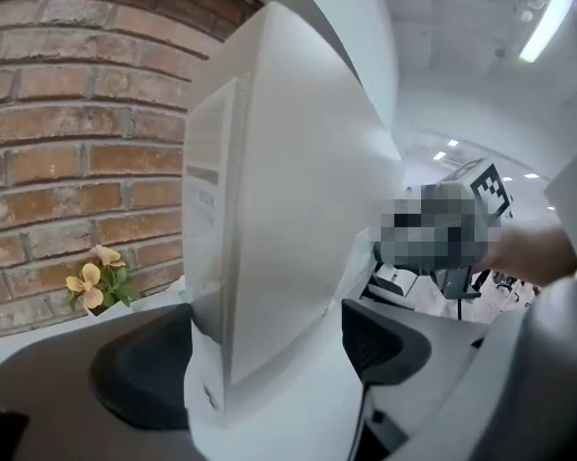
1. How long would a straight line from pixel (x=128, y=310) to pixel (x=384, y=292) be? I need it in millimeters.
Just about 883 millimeters.
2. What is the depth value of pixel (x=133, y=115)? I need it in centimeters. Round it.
It's 16 centimeters away.
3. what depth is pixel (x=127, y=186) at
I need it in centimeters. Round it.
Close to 19 centimeters.
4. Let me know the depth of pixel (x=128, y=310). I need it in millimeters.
Roughly 195 millimeters from the viewpoint.
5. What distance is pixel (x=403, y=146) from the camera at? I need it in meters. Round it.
The camera is 2.12 meters from pixel (x=403, y=146).
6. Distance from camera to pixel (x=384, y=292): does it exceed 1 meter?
no
